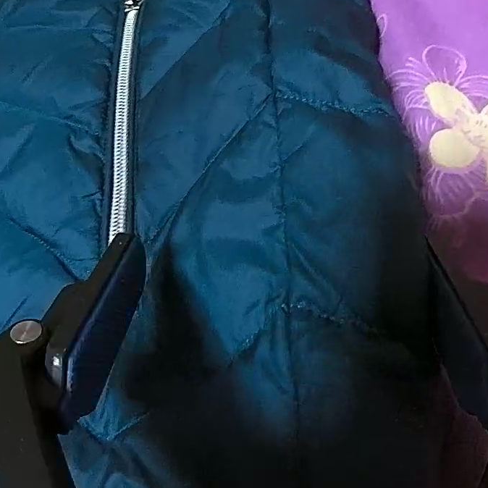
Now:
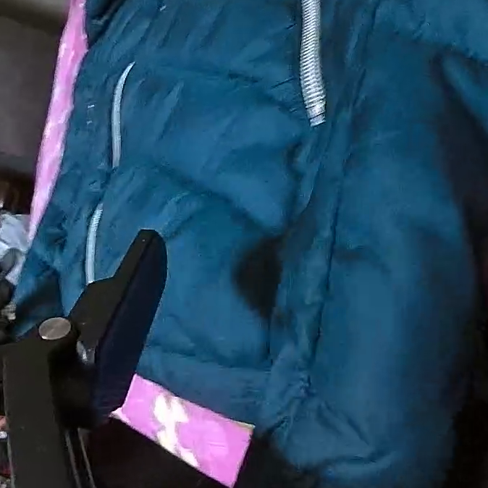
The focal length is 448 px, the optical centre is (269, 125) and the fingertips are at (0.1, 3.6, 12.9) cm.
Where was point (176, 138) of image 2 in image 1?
out of view
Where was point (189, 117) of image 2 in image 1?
out of view
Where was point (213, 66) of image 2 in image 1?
[11, 210]
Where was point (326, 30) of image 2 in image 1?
[136, 222]
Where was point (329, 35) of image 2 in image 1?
[139, 230]
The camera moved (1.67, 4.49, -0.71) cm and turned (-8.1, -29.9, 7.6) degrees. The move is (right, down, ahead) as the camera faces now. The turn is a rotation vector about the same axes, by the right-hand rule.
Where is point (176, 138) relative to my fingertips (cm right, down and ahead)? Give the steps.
In image 1: out of view, so can't triangulate
Depth by eye ≈ 20.8 cm
Right of the camera = (x − centre x) × depth ÷ focal length = (176 − 269) × 20.8 ÷ 448 = -4.3 cm
Down from the camera = (y − centre y) × depth ÷ focal length = (138 − 125) × 20.8 ÷ 448 = 0.6 cm
Offset = (right, down, depth) − fingertips = (-4.3, 0.6, 20.8) − (0.1, 3.6, 12.9) = (-4.4, -3.0, 7.9) cm
Between the fingers? no
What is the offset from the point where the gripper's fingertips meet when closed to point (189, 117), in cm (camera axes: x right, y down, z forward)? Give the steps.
In image 1: out of view, so can't triangulate
Depth by eye ≈ 20.4 cm
Right of the camera = (x − centre x) × depth ÷ focal length = (189 − 269) × 20.4 ÷ 448 = -3.6 cm
Down from the camera = (y − centre y) × depth ÷ focal length = (117 − 125) × 20.4 ÷ 448 = -0.4 cm
Offset = (right, down, depth) − fingertips = (-3.6, -0.4, 20.4) − (0.1, 3.6, 12.9) = (-3.7, -4.0, 7.5) cm
Between the fingers? no
